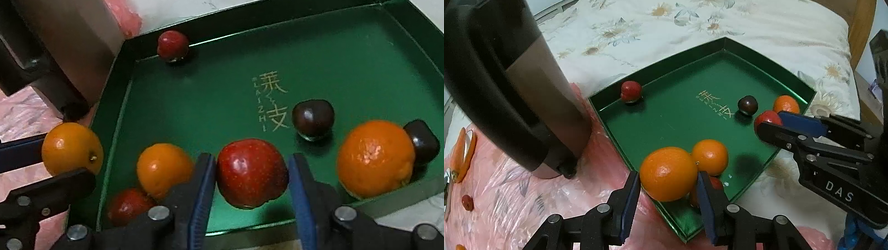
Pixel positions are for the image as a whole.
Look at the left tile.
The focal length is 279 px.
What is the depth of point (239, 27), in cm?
29.2
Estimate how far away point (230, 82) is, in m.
0.243
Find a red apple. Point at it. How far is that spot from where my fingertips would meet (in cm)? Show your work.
Where the fingertips would meet: pixel (254, 164), depth ≈ 12.9 cm
Red apple: pixel (252, 172), depth ≈ 11.2 cm
Ahead = object depth - fingertip depth = 11.2 - 12.9 = -1.7 cm
Right of the fingertips ≈ -0.1 cm
Down from the fingertips ≈ -0.1 cm
Distance = √(ahead² + right² + down²) = √((-1.7)² + (-0.1)² + (-0.1)²) = 1.7 cm
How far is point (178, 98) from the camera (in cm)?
24.4
